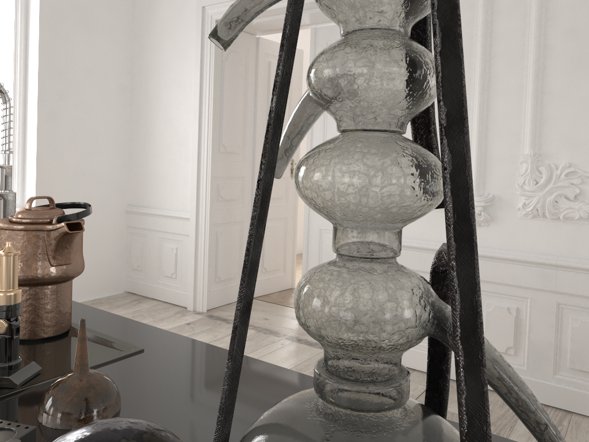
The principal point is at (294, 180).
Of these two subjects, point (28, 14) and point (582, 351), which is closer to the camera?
point (582, 351)

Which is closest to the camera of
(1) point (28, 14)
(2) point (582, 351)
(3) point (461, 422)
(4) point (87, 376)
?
(3) point (461, 422)

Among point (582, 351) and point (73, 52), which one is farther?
point (73, 52)

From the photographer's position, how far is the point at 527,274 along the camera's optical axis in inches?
110

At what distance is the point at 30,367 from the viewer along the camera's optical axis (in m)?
0.84

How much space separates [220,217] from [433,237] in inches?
76.7

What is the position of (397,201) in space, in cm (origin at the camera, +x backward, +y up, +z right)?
(-31, -1, 6)

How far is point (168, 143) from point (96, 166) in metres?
0.68

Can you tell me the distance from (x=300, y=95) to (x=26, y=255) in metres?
4.29

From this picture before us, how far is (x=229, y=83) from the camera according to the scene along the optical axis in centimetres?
437

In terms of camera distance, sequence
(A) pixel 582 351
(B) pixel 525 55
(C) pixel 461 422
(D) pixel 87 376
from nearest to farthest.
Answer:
(C) pixel 461 422, (D) pixel 87 376, (A) pixel 582 351, (B) pixel 525 55

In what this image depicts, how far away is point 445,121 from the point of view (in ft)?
0.95

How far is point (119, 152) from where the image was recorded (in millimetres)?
4688

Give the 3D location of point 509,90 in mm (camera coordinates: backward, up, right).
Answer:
(-2862, 508, 1209)

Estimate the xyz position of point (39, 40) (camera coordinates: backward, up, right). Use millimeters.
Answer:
(-4032, 1107, -2023)

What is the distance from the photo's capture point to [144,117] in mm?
4668

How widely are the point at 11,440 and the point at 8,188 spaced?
97 cm

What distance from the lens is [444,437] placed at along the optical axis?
0.35m

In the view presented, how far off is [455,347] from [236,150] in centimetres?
425

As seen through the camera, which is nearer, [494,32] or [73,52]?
[494,32]

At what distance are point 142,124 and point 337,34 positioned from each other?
6.42 ft

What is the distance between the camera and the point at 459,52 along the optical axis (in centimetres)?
30

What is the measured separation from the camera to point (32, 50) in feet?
13.4
